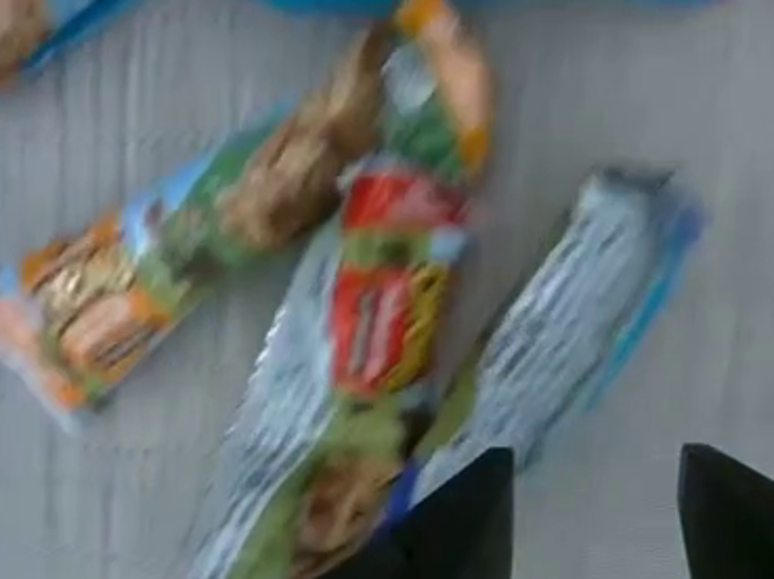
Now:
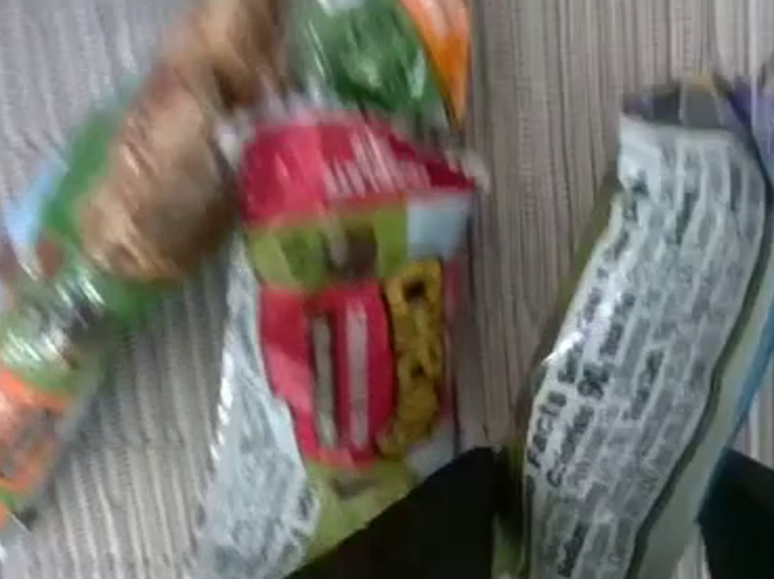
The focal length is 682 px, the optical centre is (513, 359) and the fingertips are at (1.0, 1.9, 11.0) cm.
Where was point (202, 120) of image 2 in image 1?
[317, 158]
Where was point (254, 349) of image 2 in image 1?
[321, 305]
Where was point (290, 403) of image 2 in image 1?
[333, 345]
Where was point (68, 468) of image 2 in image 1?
[142, 372]
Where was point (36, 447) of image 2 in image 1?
[129, 352]
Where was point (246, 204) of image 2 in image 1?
[339, 215]
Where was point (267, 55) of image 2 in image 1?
[364, 129]
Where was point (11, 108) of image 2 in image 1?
[153, 117]
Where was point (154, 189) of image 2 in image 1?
[274, 193]
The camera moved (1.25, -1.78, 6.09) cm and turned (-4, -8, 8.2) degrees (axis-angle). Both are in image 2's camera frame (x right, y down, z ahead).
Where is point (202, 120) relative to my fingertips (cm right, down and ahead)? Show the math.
Same point in image 1: (317, 158)
Lens distortion: small
With the camera's turn undone = (317, 158) rotated by (4, 8, -8.2) degrees = (384, 136)
Parallax in x = 384 − 202 = 182 px
Pixels from centre = 384 − 513 = -129 px
Depth = (focal length × move right − pixels from centre × move ahead) ÷ parallax = (682 × 1.25 − (-129) × 6.09) ÷ 182 = (852.5 − (-785.61)) ÷ 182 = 1638.11 ÷ 182 = 9.0 cm
Right of the camera = (x − centre x) × depth ÷ focal length = (202 − 513) × 9.0 ÷ 682 = -4.1 cm
Down from the camera = (y − centre y) × depth ÷ focal length = (120 − 359) × 9.0 ÷ 682 = -3.2 cm
Offset = (right, down, depth) − fingertips = (-4.1, -3.2, 9.0) − (1.0, 1.9, 11.0) = (-5.1, -5.1, -2.0) cm
Between the fingers? no
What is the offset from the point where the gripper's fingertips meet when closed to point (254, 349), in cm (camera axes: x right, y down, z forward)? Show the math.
Same point in image 1: (321, 305)
Lens distortion: small
With the camera's turn undone = (321, 305) rotated by (4, 8, -8.2) degrees = (410, 280)
Parallax in x = 410 − 254 = 156 px
Pixels from centre = 410 − 513 = -103 px
Depth = (focal length × move right − pixels from centre × move ahead) ÷ parallax = (682 × 1.25 − (-103) × 6.09) ÷ 156 = (852.5 − (-627.27)) ÷ 156 = 1479.77 ÷ 156 = 9.5 cm
Right of the camera = (x − centre x) × depth ÷ focal length = (254 − 513) × 9.5 ÷ 682 = -3.6 cm
Down from the camera = (y − centre y) × depth ÷ focal length = (349 − 359) × 9.5 ÷ 682 = -0.1 cm
Offset = (right, down, depth) − fingertips = (-3.6, -0.1, 9.5) − (1.0, 1.9, 11.0) = (-4.6, -2.0, -1.5) cm
Between the fingers? no
